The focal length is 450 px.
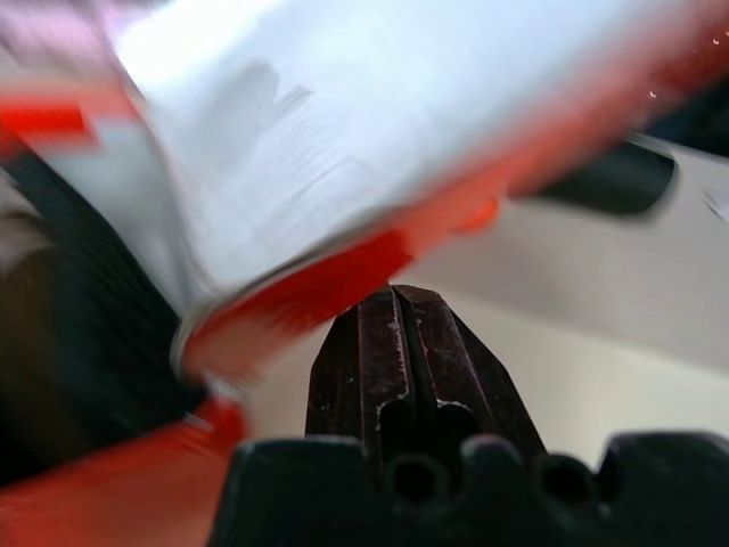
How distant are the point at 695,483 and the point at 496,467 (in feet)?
0.070

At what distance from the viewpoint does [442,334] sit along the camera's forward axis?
72 millimetres

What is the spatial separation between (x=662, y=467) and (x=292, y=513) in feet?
0.141

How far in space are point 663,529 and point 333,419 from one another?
0.125 feet

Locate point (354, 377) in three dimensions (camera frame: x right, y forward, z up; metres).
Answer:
(-0.001, 0.064, -0.015)

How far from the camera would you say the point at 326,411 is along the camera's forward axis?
0.060 m

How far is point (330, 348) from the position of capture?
0.071m

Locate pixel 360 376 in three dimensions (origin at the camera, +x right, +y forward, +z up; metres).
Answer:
(0.000, 0.064, -0.015)

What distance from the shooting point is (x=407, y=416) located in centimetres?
6.2

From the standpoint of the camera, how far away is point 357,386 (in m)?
0.063

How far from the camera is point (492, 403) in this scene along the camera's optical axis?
0.062 metres

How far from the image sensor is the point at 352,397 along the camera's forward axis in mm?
61

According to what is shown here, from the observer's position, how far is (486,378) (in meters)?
0.066

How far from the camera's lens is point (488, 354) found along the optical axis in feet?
0.228

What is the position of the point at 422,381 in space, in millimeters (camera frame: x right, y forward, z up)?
(9, 65, -16)
